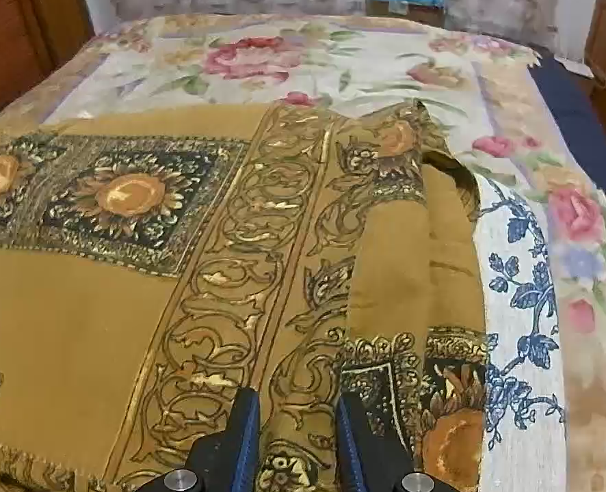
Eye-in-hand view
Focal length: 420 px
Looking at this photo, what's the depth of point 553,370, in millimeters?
131 mm

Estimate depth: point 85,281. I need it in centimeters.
16.6 cm

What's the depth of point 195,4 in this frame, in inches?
69.2 in

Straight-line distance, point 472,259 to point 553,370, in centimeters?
5.4 cm

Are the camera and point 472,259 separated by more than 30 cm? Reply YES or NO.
NO

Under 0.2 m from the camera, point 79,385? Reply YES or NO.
YES

